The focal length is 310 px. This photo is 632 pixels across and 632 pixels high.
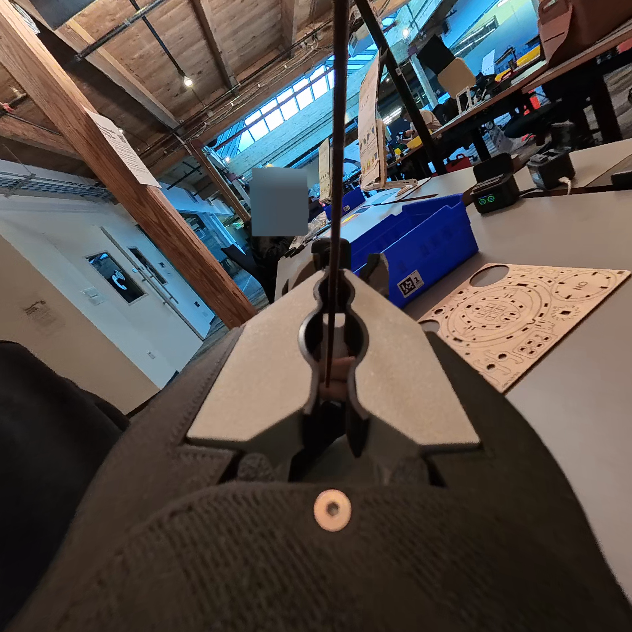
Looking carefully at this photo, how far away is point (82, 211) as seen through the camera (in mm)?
4824

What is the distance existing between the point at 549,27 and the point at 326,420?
8.069 feet

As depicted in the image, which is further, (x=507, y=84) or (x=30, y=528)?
(x=507, y=84)

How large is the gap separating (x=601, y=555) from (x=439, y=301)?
0.424 meters

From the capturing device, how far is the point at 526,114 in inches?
96.48

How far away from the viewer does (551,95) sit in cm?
171.3

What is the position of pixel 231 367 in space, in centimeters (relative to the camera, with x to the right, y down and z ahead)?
(-2.2, 1.3, 8.4)

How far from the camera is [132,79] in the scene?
364.0 centimetres

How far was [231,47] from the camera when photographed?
15.081ft

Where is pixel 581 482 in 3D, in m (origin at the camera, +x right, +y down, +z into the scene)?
(0.162, 0.100, 0.182)

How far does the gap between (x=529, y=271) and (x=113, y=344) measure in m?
4.375

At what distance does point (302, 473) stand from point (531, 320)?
288 mm

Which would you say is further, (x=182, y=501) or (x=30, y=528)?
(x=30, y=528)

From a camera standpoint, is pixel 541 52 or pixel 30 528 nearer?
pixel 30 528

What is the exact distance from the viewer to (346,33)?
0.252 ft

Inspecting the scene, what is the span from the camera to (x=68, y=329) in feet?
12.128

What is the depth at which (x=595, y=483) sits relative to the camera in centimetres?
17.7

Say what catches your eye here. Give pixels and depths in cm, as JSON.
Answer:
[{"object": "blue bin", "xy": [416, 245], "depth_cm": 45.9}, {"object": "laser-cut wooden panel", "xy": [523, 316], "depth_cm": 31.2}]
